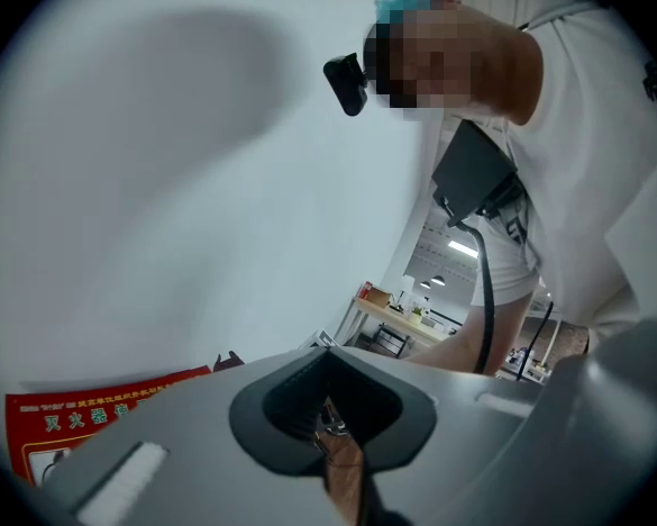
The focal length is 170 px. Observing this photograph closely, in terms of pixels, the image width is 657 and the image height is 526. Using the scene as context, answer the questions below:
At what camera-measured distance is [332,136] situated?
1.168 feet

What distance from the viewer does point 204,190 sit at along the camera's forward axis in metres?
0.20

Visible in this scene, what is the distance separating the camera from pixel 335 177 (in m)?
0.44

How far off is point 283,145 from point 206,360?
454mm

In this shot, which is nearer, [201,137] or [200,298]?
[201,137]

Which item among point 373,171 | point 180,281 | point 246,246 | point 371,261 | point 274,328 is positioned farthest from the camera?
point 371,261

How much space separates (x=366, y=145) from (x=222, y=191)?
48.5 cm

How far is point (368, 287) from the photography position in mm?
1187

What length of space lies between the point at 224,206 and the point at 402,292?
64.87 inches

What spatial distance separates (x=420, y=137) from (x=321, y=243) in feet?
4.25

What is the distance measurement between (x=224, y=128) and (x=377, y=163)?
1.978ft

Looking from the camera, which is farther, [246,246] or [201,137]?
[246,246]

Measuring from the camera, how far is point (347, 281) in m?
0.92

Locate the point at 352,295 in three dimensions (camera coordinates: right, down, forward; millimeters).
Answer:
(161, 220, 1138)

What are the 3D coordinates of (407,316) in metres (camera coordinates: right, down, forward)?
(0.588, 0.399, 1.161)

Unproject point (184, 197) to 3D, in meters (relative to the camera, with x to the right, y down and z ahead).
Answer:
(-0.189, -0.087, 0.178)

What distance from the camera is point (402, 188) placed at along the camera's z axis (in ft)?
3.76

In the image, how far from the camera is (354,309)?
3.845 ft

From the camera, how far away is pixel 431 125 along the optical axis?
114.6 centimetres

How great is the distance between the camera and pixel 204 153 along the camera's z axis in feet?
0.57

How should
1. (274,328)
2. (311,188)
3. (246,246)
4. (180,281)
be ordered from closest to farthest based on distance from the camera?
(180,281) → (246,246) → (311,188) → (274,328)

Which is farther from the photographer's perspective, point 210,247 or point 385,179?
point 385,179

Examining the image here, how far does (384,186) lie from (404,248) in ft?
5.62
